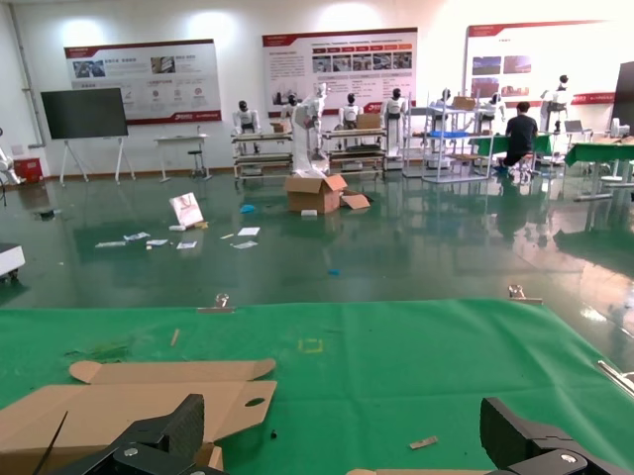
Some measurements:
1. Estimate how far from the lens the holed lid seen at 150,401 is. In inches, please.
Estimated at 19.6 inches.
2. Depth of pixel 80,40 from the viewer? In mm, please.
The camera is 6532 millimeters from pixel 80,40.
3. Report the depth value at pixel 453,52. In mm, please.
Roughly 6760 millimeters from the viewpoint.
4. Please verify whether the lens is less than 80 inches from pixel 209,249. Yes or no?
no
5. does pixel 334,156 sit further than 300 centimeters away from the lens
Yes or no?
yes
